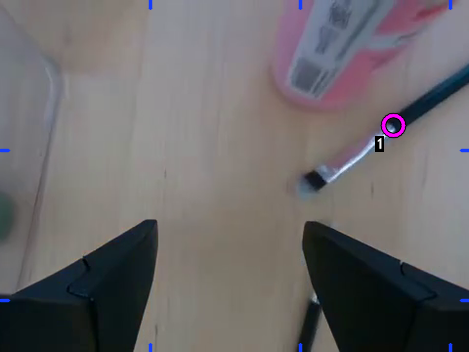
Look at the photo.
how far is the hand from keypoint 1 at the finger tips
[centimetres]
10.4 cm
